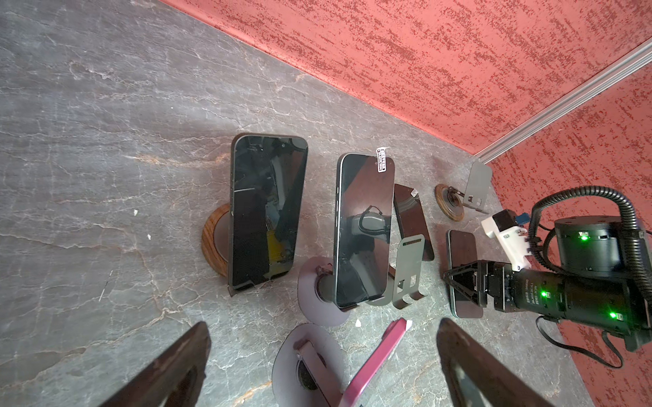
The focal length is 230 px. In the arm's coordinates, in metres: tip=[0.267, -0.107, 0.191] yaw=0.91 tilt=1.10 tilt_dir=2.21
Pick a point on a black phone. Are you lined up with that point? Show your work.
Black phone: pixel (268, 158)
Going straight down, the gripper lands at: (234, 350)
Offset right in the image ≈ -0.020 m (measured in the arm's xy plane; from this camera angle, the point appears right of the landing spot)
Offset up in the image ≈ 0.129 m
Image right, in the arm's axes = (cos(yaw), sin(yaw)) = (cos(0.91), sin(0.91)) = (0.614, 0.790)
Image up, in the arm's axes = (-sin(yaw), cos(yaw)) = (-0.790, 0.614)
Move = offset right × image right + offset up × image up = -0.020 × (0.614, 0.790) + 0.129 × (-0.790, 0.614) = (-0.114, 0.063) m
Goal = tip + move = (0.267, -0.107) + (-0.114, 0.063) = (0.153, -0.044) m
Distance to move = √((-0.114)² + 0.063²) = 0.130 m
Lined up (within 0.02 m)? 0.130 ≥ 0.02, so no
